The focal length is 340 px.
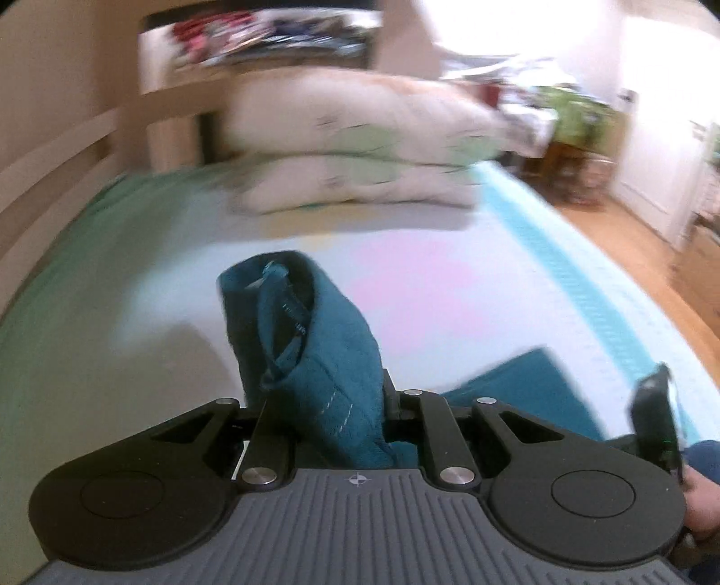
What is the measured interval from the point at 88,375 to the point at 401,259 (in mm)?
552

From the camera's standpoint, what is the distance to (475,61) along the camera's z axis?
1463mm

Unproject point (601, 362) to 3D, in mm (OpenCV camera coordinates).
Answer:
(384, 87, 446)

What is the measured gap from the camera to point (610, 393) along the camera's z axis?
0.398 m

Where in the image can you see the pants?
[311, 351]

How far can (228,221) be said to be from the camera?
683mm

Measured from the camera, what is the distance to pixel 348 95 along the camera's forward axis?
58.8 cm

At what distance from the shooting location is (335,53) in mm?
1215

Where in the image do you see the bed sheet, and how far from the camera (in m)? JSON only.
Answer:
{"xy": [428, 288], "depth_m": 0.549}

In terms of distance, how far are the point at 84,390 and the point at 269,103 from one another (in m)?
0.591

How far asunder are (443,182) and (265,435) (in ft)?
2.474

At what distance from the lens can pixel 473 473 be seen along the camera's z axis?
6.2 cm

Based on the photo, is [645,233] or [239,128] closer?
[239,128]

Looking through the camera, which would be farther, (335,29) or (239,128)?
(335,29)

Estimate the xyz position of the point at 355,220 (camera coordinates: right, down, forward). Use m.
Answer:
(-0.014, -0.184, 0.704)

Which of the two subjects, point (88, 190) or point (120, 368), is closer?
point (120, 368)

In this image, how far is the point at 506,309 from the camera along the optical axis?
52.3cm

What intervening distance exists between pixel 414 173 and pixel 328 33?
3.530ft

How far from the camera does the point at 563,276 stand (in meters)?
0.610
